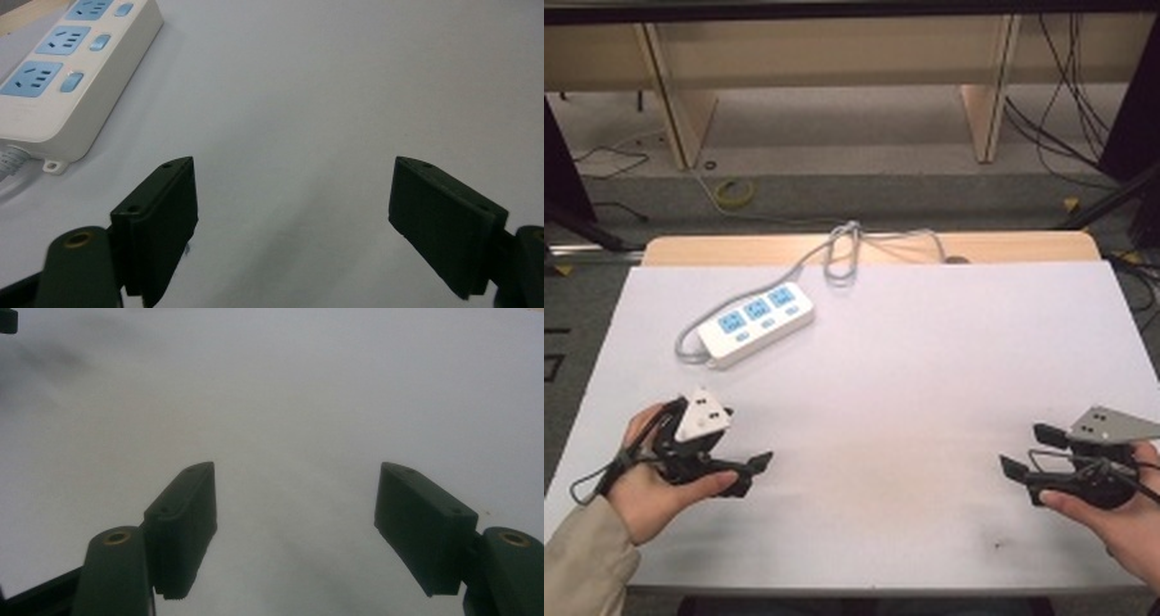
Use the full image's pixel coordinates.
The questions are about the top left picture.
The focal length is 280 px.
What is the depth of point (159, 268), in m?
0.072
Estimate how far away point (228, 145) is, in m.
0.192
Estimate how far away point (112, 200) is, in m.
0.179
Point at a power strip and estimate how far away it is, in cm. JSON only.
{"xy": [71, 71], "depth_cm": 20.0}
